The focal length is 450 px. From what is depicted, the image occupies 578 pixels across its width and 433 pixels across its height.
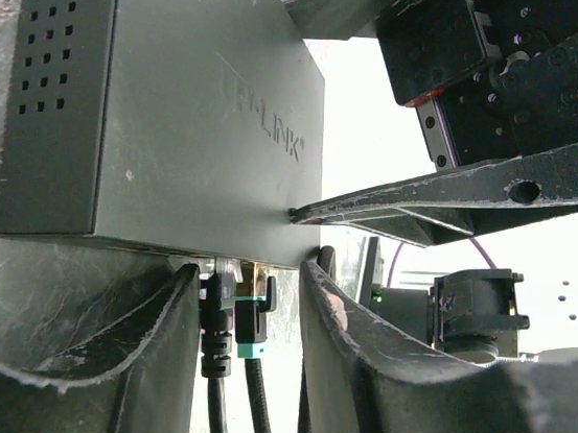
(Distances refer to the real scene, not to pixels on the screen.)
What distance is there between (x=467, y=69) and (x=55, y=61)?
17.3 cm

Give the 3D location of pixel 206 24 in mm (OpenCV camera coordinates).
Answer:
(-21, -49, 114)

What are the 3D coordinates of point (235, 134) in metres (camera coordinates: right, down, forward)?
(-0.016, -0.024, 0.131)

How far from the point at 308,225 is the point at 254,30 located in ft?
0.295

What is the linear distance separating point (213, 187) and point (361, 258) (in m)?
0.402

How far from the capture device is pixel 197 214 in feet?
0.360

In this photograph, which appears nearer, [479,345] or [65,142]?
[65,142]

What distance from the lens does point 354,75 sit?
18.64 inches

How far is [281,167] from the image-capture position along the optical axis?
170mm

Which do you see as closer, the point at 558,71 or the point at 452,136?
the point at 558,71

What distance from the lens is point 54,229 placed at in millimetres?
78

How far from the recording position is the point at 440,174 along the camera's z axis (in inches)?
6.62

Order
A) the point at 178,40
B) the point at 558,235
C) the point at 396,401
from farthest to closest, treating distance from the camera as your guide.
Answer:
the point at 558,235
the point at 178,40
the point at 396,401

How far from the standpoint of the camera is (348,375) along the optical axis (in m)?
0.066

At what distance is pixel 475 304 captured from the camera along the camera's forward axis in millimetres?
446

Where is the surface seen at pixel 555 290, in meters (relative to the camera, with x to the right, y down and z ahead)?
(0.248, 0.069, 0.439)

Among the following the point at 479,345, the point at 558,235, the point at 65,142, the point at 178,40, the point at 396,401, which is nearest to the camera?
the point at 396,401

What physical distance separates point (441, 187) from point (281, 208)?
0.058 meters

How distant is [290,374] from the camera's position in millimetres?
262

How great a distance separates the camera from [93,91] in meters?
0.079

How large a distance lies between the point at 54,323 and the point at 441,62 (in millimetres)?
190

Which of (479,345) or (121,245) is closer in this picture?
(121,245)
